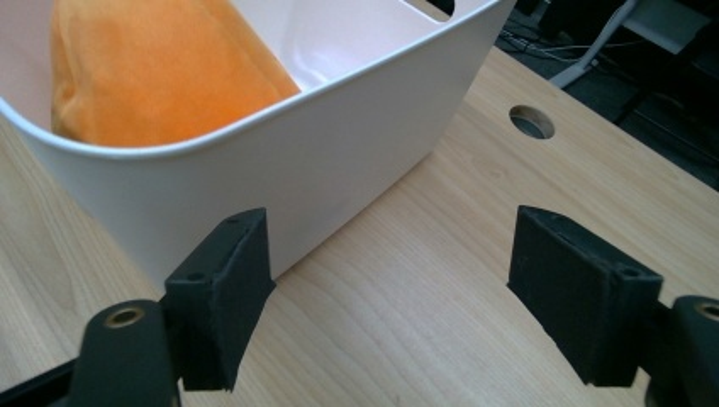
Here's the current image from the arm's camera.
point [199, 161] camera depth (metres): 0.094
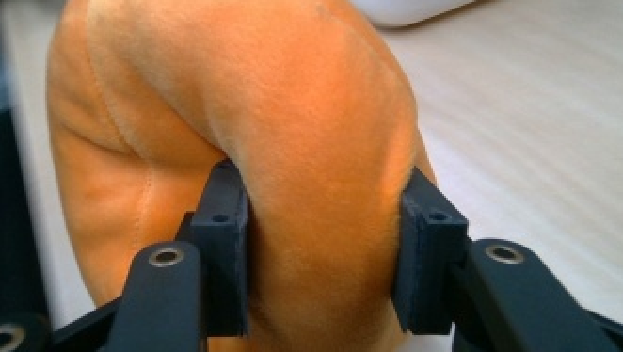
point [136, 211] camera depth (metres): 0.100
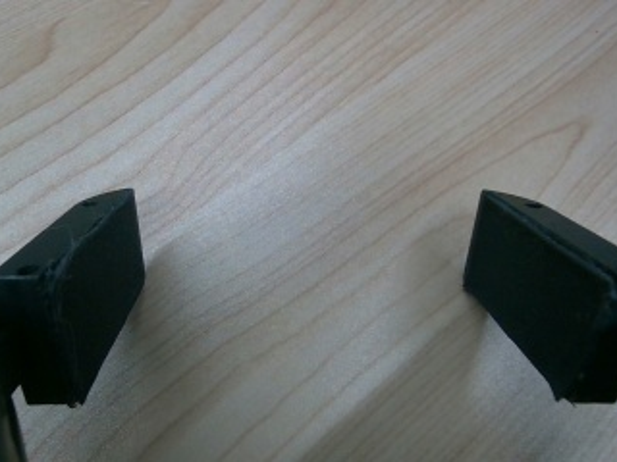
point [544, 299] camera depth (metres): 0.072
